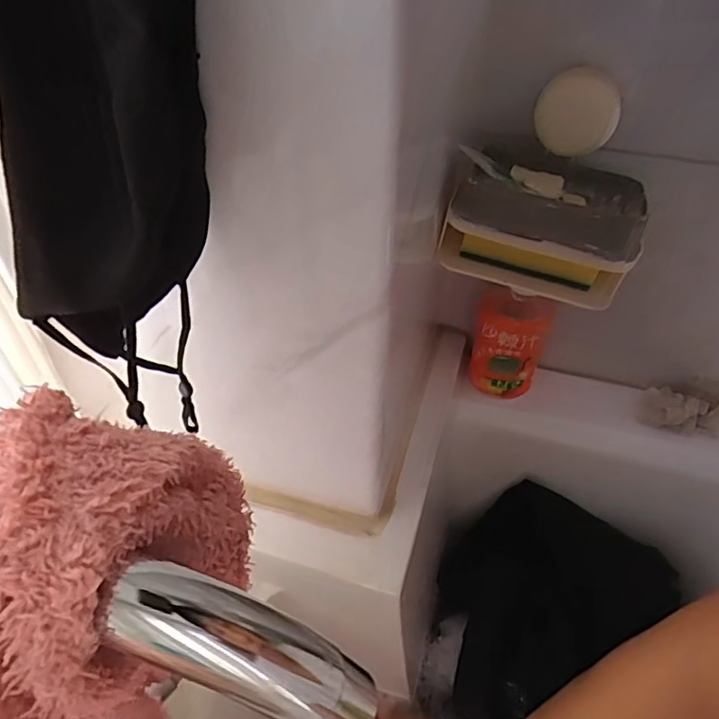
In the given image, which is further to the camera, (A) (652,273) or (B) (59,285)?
(A) (652,273)

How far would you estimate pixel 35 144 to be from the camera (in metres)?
0.199

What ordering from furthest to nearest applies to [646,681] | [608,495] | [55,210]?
[608,495] → [646,681] → [55,210]

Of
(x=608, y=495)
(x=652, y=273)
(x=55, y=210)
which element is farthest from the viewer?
(x=608, y=495)

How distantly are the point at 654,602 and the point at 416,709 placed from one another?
0.773ft

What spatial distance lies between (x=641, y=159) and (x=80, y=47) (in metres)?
0.367

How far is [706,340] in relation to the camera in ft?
1.663

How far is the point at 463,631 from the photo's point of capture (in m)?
0.518

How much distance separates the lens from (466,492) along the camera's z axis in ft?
1.835

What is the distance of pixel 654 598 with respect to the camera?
0.506 m

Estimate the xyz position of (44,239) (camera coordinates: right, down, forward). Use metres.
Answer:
(-0.122, -0.046, 0.217)

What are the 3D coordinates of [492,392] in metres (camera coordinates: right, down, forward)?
(0.126, 0.031, 0.530)

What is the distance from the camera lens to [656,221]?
0.444 metres

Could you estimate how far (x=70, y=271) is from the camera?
222 millimetres

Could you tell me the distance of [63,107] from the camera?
0.191 m

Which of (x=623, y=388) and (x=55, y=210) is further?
(x=623, y=388)

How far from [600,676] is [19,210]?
1.360 ft

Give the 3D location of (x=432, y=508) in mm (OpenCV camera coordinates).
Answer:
(73, 150, 564)

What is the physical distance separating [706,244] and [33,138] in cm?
47.3

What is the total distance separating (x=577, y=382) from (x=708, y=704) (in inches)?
11.62

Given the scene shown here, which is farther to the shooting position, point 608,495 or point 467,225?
point 608,495

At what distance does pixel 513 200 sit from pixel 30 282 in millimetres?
277

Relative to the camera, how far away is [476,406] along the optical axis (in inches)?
21.06
